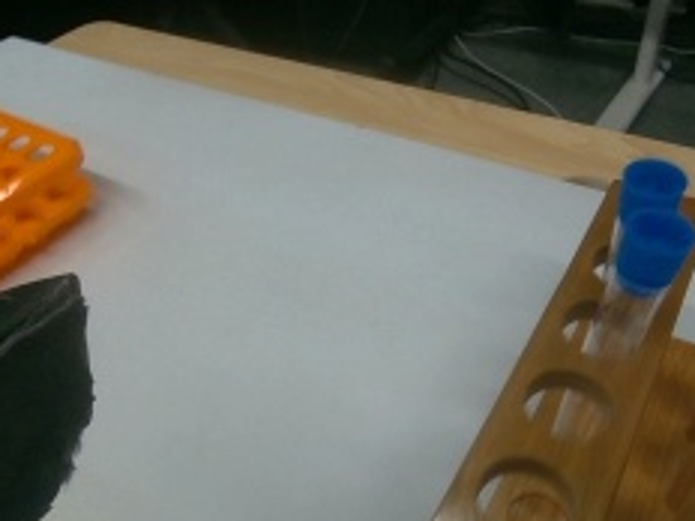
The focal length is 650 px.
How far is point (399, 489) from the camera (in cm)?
24.9
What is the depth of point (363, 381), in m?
0.29
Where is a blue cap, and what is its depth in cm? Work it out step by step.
Location: (657, 238)
Opposite edges: (657, 211), (657, 288)
Size in the image = 288 - 211 = 77 px
Actual size: about 1.9 cm
Distance = focal length * actual size / size in the image = 650 * 1.9 / 77 = 16.0 cm
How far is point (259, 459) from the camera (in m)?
0.26
